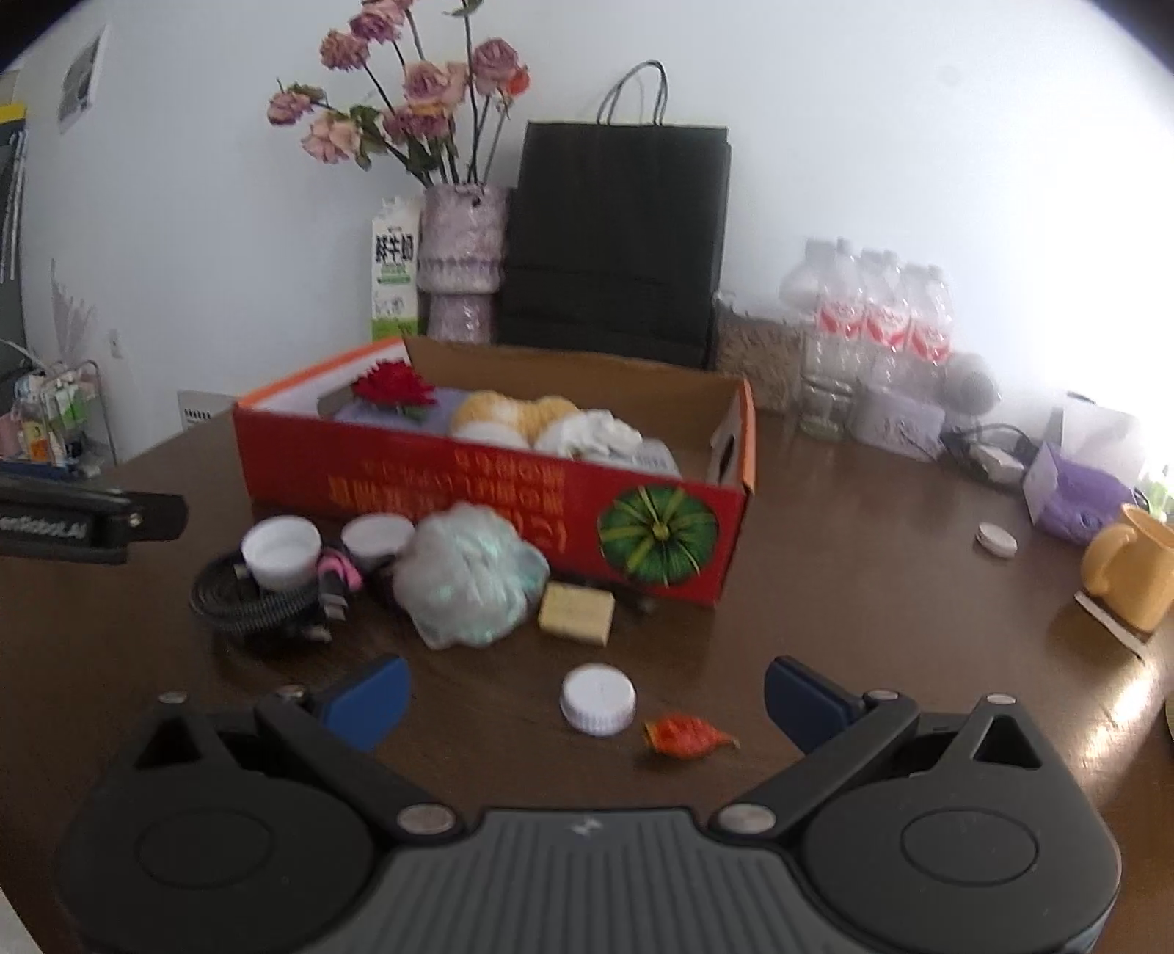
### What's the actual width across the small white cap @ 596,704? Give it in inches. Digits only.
1.2

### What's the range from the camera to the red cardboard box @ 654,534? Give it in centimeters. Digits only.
27.0

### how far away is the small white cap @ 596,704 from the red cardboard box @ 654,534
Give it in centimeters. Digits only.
9.4

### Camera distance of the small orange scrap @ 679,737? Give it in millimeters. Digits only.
196

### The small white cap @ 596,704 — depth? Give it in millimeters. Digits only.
212

